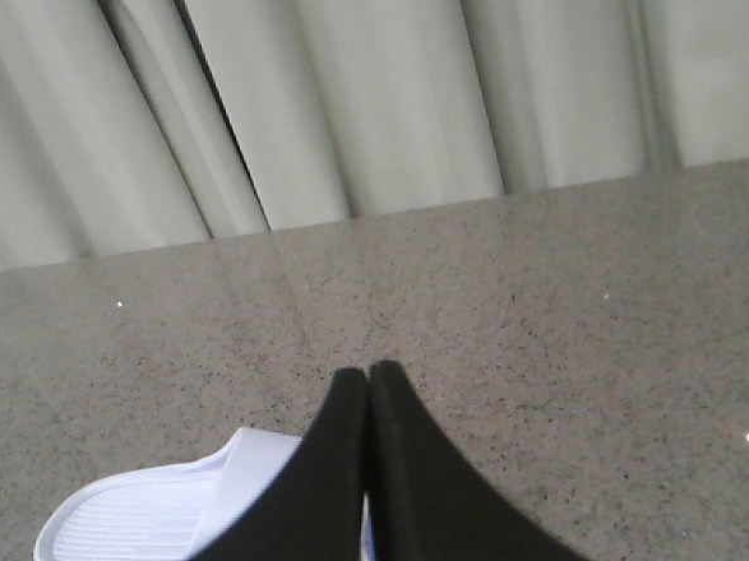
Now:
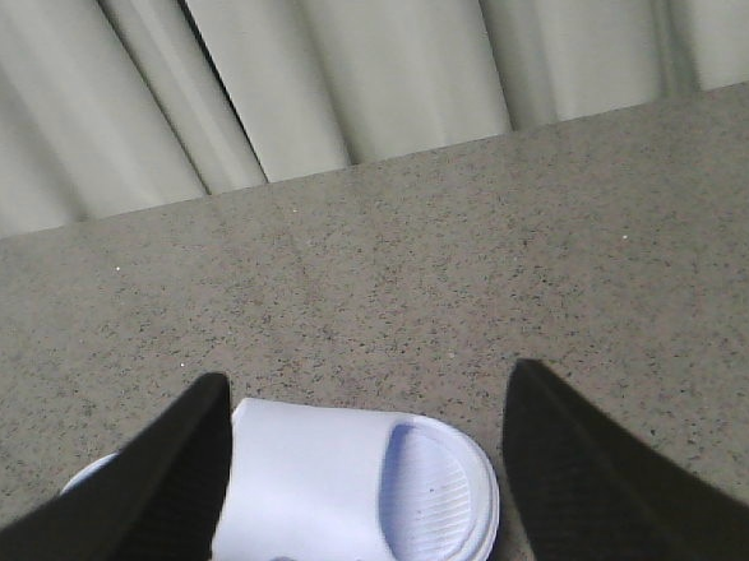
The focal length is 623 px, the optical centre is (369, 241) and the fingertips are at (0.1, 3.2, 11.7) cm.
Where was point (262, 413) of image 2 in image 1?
[256, 441]
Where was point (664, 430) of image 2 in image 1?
[637, 475]
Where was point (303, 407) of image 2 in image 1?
[294, 437]
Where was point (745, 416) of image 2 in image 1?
[712, 464]
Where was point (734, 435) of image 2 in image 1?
[701, 482]
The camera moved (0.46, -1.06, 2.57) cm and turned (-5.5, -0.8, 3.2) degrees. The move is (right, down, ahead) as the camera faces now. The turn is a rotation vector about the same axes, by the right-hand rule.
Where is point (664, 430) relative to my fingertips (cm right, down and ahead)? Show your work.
In image 1: (637, 475)
Lens distortion: small
With the camera's turn undone = (637, 475) rotated by (5.5, 0.8, -3.2) degrees = (650, 395)
Disparity in y = 395 − 430 = -35 px
Pixels from centre = 395 − 241 = 154 px
Depth = (focal length × move down − pixels from centre × move ahead) ÷ disparity = (623 × (-1.06) − 154 × 2.57) ÷ (-35) = (-660.38 − 395.78) ÷ (-35) = -1056.16 ÷ (-35) = 30.2 cm
Right of the camera ≈ 14.2 cm
Down from the camera ≈ 9.1 cm
Offset = (right, down, depth) − fingertips = (14.2, 9.1, 30.2) − (0.1, 3.2, 11.7) = (14.1, 5.9, 18.5) cm
Between the fingers? no
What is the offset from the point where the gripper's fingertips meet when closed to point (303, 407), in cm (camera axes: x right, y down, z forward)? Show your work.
In image 1: (294, 437)
Lens distortion: small
With the camera's turn undone = (294, 437) rotated by (5.5, 0.8, -3.2) degrees = (314, 376)
Disparity in y = 376 − 407 = -31 px
Pixels from centre = 376 − 241 = 135 px
Depth = (focal length × move down − pixels from centre × move ahead) ÷ disparity = (623 × (-1.06) − 135 × 2.57) ÷ (-31) = (-660.38 − 346.95) ÷ (-31) = -1007.33 ÷ (-31) = 32.5 cm
Right of the camera = (x − centre x) × depth ÷ focal length = (303 − 369) × 32.5 ÷ 623 = -3.4 cm
Down from the camera = (y − centre y) × depth ÷ focal length = (407 − 241) × 32.5 ÷ 623 = 8.7 cm
Offset = (right, down, depth) − fingertips = (-3.4, 8.7, 32.5) − (0.1, 3.2, 11.7) = (-3.5, 5.5, 20.8) cm
Between the fingers? no
